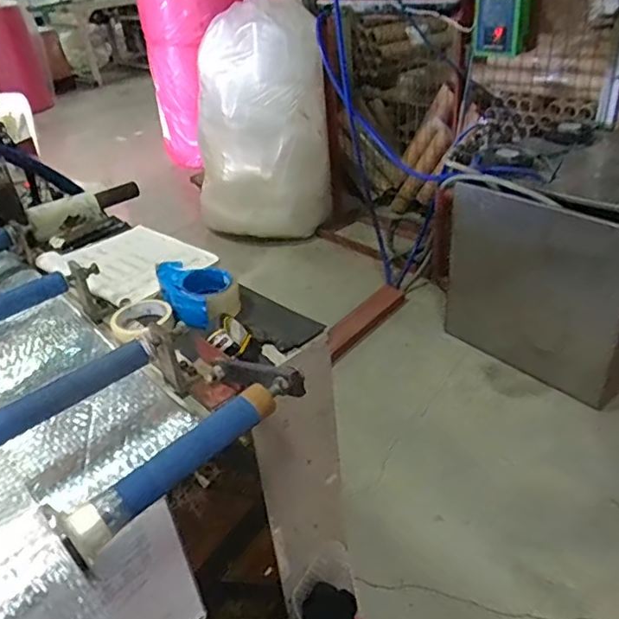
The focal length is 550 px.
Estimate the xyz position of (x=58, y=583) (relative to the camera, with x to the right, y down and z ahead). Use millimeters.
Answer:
(-204, 223, 441)

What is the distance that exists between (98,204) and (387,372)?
1009 millimetres

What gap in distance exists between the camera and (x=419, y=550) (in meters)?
1.31

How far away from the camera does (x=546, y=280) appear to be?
64.76 inches

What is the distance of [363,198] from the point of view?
110.34 inches

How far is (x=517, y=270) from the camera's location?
5.346 feet

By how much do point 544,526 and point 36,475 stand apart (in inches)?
45.91

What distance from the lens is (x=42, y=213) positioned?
1.21 m

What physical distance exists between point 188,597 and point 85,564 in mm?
385

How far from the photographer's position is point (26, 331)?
2.887 feet

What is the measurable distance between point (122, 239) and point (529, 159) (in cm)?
124.7

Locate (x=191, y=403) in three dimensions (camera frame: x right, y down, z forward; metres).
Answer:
(-0.158, 0.126, 0.733)

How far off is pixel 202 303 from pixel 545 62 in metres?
2.00

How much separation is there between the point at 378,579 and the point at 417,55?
6.990ft

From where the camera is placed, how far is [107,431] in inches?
26.57

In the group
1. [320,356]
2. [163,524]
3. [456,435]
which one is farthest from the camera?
[456,435]

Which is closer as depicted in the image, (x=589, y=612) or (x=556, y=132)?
(x=589, y=612)

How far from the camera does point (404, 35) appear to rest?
8.152 ft

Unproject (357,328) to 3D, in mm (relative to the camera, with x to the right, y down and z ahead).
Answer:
(191, 75, 2200)

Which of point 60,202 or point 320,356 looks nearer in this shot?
point 320,356

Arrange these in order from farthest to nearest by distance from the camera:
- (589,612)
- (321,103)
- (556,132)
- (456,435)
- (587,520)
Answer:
1. (321,103)
2. (556,132)
3. (456,435)
4. (587,520)
5. (589,612)

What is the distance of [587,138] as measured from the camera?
187.1 cm

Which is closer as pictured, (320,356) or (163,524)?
(163,524)
